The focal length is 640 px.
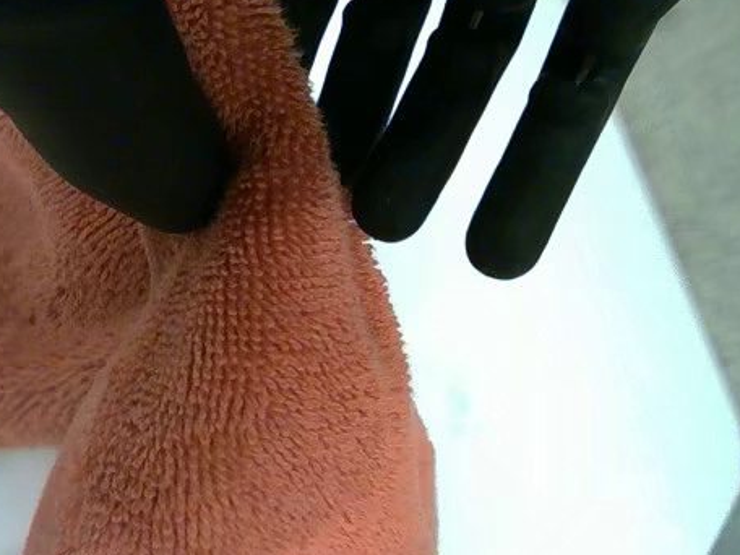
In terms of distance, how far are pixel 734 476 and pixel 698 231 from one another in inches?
9.18

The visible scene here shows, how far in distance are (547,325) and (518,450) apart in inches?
3.93

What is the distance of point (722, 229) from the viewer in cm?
63.6

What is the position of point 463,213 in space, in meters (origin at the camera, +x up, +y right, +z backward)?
(0.043, 0.061, -0.433)

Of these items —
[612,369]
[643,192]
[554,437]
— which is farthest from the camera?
[643,192]

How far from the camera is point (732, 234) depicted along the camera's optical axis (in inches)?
24.90

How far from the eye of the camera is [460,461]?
0.37 meters

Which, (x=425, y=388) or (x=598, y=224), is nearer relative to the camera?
(x=425, y=388)

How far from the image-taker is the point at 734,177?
2.023ft

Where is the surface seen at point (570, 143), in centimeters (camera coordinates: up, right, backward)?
(2.5, 3.7, -12.1)

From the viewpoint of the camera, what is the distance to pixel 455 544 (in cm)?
35.6

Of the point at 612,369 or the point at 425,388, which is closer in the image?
the point at 425,388

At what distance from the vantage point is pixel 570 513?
1.424ft

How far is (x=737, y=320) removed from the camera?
2.143ft

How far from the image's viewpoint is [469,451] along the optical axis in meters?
0.38

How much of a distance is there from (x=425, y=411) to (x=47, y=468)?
203 millimetres

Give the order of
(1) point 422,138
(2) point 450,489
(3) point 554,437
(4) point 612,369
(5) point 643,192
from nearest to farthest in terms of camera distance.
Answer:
(1) point 422,138
(2) point 450,489
(3) point 554,437
(4) point 612,369
(5) point 643,192

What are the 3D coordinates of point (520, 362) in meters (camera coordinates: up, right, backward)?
(-0.056, 0.098, -0.435)

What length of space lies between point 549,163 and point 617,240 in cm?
49.9

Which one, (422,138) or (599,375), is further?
(599,375)

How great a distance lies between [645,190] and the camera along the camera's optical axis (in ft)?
2.17

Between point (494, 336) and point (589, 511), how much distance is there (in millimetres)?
141

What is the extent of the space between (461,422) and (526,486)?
0.224 feet
